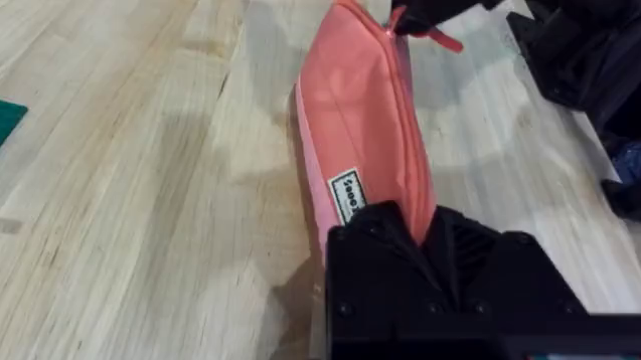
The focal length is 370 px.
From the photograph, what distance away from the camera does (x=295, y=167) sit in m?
0.283

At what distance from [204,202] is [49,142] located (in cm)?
10.3

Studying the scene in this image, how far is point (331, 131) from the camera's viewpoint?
0.733 feet

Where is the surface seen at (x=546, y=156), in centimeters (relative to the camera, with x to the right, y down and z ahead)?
(24.7, -2.6, 40.2)

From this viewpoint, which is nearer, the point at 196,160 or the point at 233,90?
the point at 196,160

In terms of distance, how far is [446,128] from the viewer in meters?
0.373

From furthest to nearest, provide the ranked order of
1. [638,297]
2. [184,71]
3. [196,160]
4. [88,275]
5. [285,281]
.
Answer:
1. [638,297]
2. [184,71]
3. [196,160]
4. [285,281]
5. [88,275]

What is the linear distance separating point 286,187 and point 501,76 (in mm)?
357

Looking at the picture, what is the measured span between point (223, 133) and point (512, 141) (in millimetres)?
305

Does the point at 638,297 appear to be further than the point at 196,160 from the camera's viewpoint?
Yes

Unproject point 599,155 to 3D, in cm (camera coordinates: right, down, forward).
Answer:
(33.2, -2.9, 43.9)

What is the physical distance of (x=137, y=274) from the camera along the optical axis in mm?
204

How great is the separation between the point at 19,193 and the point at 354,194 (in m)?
0.191

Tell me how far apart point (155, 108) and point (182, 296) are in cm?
14.4

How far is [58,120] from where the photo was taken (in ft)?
0.793

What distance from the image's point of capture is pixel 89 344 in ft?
0.587

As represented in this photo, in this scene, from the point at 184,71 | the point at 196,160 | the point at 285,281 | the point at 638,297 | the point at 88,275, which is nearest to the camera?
the point at 88,275

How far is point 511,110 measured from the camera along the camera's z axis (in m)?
0.434

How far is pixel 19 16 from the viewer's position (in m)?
0.281

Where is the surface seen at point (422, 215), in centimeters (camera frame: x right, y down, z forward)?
(5.0, 1.7, 17.9)

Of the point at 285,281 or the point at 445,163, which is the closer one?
the point at 285,281

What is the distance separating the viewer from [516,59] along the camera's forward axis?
51.5cm

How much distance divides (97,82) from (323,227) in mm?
200
